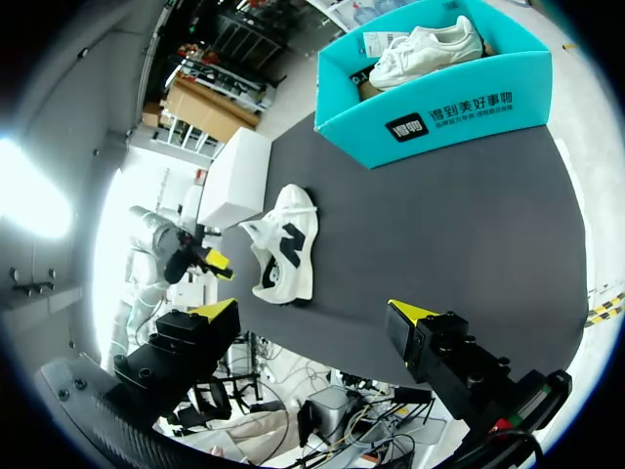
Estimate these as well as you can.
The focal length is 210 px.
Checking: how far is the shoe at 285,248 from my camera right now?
17.1 in

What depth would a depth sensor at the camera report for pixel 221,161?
29.4 in

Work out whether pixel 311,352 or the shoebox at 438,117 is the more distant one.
pixel 311,352

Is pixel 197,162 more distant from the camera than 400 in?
no

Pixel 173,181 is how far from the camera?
153.7 in

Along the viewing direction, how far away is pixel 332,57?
14.7 in

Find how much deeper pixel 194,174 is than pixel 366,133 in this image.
158.1 in

